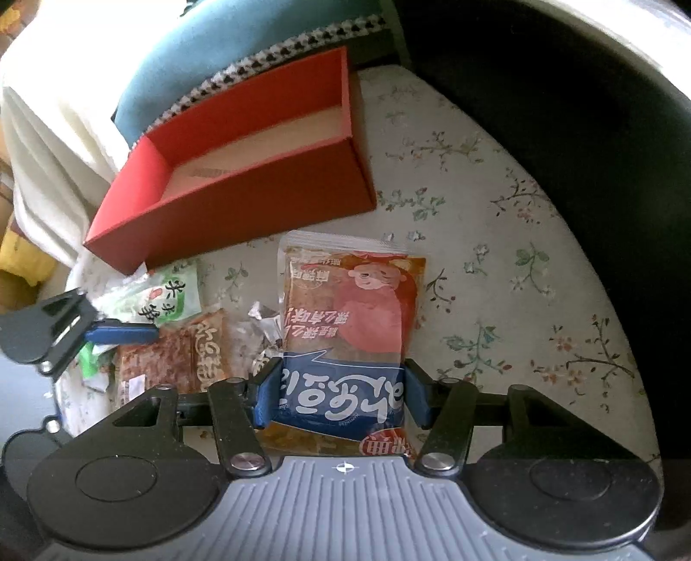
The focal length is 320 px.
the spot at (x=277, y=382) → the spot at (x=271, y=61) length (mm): 338
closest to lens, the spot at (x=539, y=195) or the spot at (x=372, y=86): spot at (x=539, y=195)
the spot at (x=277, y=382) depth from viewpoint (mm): 121
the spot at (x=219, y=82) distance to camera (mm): 283
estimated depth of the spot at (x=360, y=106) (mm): 269
